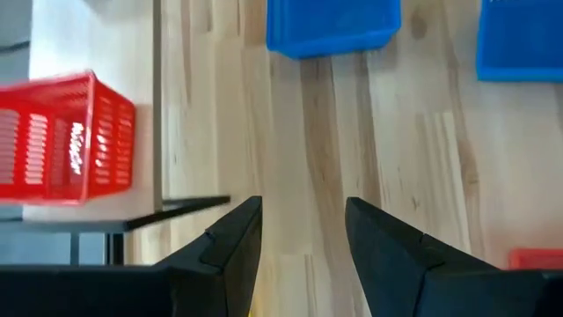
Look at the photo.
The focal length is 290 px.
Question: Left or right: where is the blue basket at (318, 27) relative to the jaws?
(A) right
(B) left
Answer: (A)

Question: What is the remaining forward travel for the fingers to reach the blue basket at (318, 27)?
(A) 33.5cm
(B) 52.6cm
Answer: (A)

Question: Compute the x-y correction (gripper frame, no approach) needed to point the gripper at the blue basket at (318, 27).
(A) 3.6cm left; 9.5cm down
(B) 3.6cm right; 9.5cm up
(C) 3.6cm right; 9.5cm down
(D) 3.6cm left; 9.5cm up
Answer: (B)

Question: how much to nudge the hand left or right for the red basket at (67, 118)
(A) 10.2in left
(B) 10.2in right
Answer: (A)

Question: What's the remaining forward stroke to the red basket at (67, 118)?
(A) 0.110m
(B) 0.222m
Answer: (B)

